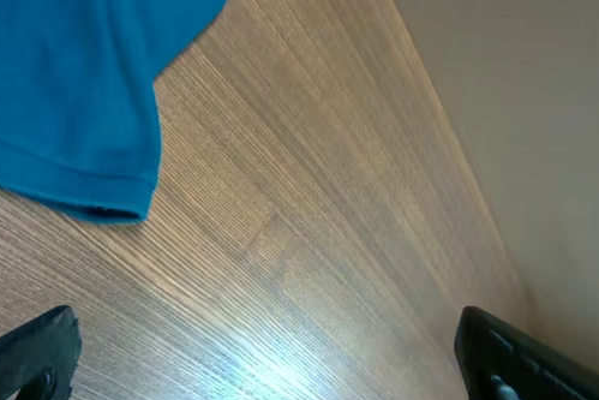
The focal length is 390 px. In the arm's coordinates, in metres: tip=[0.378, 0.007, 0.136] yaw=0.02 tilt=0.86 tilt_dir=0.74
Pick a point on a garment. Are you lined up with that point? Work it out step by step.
Garment: at (31, 51)
Spot straight below the gripper: (85, 262)
Error right in the image ≈ -0.033 m
Error up in the image ≈ 0.102 m
Image right, in the arm's axes = (cos(yaw), sin(yaw)) = (cos(0.02), sin(0.02)) = (1.000, 0.020)
Image up, in the arm's axes = (-sin(yaw), cos(yaw)) = (-0.020, 1.000)
Move = error right × image right + error up × image up = -0.033 × (1.000, 0.020) + 0.102 × (-0.020, 1.000) = (-0.035, 0.101) m
New position = tip + move = (0.378, 0.007) + (-0.035, 0.101) = (0.343, 0.108) m
Distance to move = √((-0.035)² + 0.101²) = 0.107 m
Lined up (within 0.02 m)? 0.107 ≥ 0.02, so no
